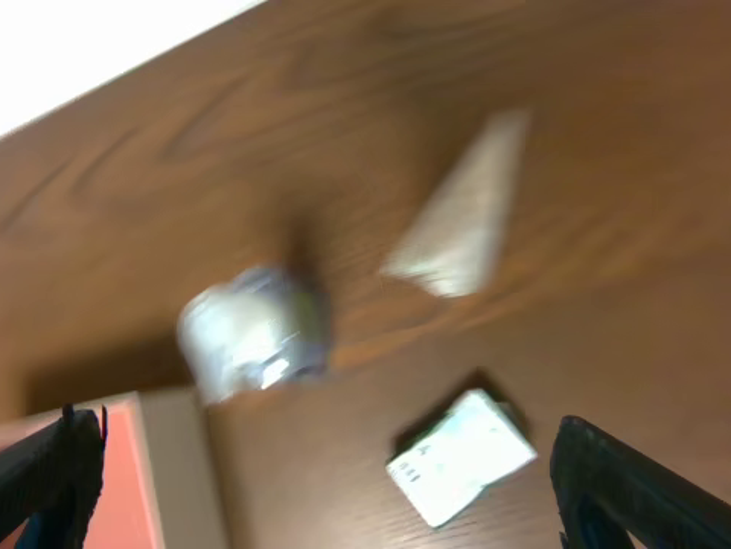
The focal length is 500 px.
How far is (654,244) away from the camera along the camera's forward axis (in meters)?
0.375

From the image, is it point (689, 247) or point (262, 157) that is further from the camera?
point (262, 157)

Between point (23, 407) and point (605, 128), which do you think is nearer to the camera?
point (605, 128)

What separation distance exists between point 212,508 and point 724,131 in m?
0.481

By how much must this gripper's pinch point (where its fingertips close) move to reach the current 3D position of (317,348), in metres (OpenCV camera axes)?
(-0.028, 0.020, 0.270)

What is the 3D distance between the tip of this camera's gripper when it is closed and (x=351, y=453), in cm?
31.3

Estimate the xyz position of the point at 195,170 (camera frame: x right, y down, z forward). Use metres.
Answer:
(-0.159, -0.097, 0.450)

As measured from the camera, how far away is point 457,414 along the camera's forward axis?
13.93 inches

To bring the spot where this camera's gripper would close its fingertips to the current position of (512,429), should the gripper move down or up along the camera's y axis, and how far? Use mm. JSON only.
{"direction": "down", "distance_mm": 71}

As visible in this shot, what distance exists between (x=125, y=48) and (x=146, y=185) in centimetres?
13.2

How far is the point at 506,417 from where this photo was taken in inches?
13.88

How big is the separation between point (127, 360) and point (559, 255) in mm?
377

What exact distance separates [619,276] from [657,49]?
179 mm

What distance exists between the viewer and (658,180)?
0.381 meters

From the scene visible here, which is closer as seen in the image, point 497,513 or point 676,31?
point 497,513

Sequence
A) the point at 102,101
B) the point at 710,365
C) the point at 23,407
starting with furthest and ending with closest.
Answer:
the point at 102,101 > the point at 23,407 > the point at 710,365

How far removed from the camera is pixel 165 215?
0.448 metres

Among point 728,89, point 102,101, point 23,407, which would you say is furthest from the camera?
point 102,101

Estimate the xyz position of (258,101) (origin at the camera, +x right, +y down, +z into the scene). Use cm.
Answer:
(-10.0, -16.0, 44.9)

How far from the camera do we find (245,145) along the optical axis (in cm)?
44.4

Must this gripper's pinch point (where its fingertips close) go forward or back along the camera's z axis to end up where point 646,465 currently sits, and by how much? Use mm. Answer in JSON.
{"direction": "back", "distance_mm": 18}

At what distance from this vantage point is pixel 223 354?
27.3 centimetres

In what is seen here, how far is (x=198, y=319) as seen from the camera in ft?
0.864

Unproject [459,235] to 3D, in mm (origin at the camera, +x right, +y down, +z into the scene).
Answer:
(73, -31, 399)

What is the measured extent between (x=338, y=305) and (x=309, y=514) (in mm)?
166

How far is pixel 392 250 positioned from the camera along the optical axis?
407mm

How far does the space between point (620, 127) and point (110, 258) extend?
1.483 ft
